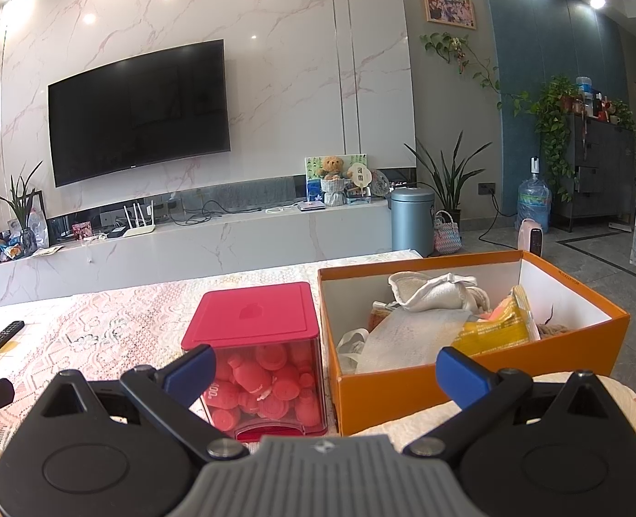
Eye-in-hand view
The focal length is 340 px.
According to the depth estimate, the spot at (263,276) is seven hundred twenty-four millimetres from the camera.
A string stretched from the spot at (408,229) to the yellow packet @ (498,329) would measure one thousand six hundred millimetres.
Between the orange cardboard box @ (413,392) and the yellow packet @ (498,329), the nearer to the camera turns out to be the orange cardboard box.
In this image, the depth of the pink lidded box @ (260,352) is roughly two hundred seventy-five millimetres.
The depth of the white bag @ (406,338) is three hundred two millimetres.
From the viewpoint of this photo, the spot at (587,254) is one thousand seven hundred fifty millimetres away.
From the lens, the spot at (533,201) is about two thousand one hundred fifty millimetres away.
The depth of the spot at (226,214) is two thousand nineteen millimetres.
